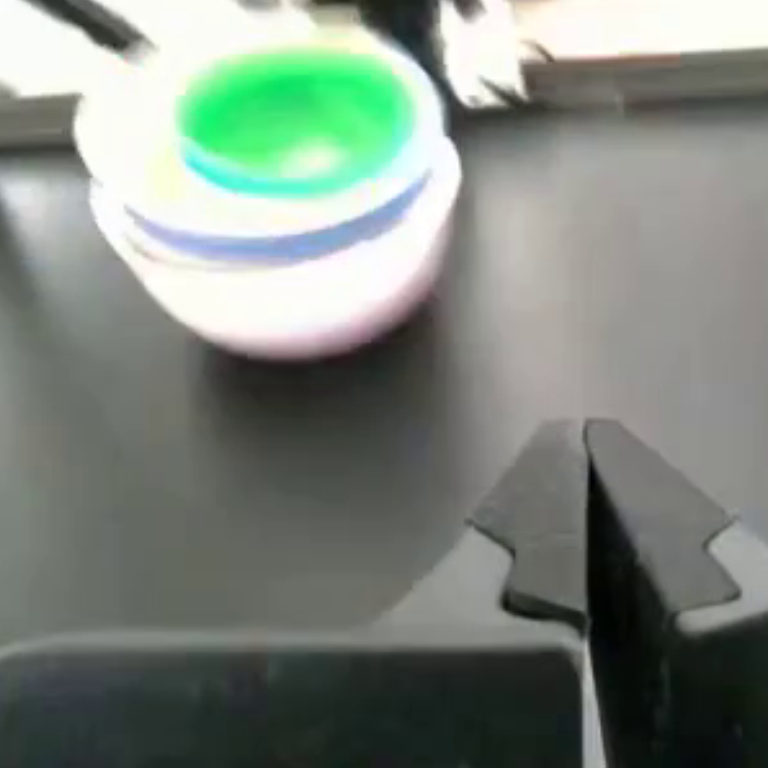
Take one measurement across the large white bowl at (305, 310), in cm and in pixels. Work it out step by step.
Actual span ≈ 16.1 cm
Edges: (140, 279), (445, 249)
Span in the image = sqrt((445 - 140)^2 + (279 - 249)^2) = 306 px
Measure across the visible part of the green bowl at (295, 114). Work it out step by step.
Actual span ≈ 12.6 cm
Edges: (179, 122), (413, 122)
Span in the image = 413 - 179 = 234 px
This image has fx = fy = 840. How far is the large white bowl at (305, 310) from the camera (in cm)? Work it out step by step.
Distance = focal length * actual span / span in the image = 840 * 16.1 / 306 = 44.2 cm
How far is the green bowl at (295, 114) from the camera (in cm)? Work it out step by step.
Distance = focal length * actual span / span in the image = 840 * 12.6 / 234 = 45.2 cm
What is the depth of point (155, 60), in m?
0.48
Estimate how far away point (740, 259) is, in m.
0.52
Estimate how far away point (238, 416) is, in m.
0.47
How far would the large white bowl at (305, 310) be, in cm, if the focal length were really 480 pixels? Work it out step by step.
Distance = focal length * actual span / span in the image = 480 * 16.1 / 306 = 25.3 cm
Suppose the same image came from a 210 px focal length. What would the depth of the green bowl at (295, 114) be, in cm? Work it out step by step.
Distance = focal length * actual span / span in the image = 210 * 12.6 / 234 = 11.3 cm
